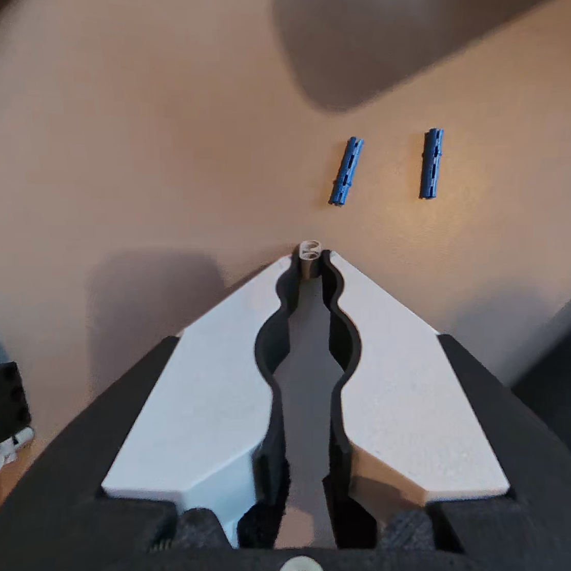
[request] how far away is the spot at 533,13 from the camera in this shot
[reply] 144mm
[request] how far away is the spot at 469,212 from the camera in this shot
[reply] 152mm
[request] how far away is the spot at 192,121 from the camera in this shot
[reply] 153mm
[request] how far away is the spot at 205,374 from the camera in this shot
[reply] 86mm
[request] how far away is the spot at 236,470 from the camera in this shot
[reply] 68mm
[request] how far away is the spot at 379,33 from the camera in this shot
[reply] 147mm
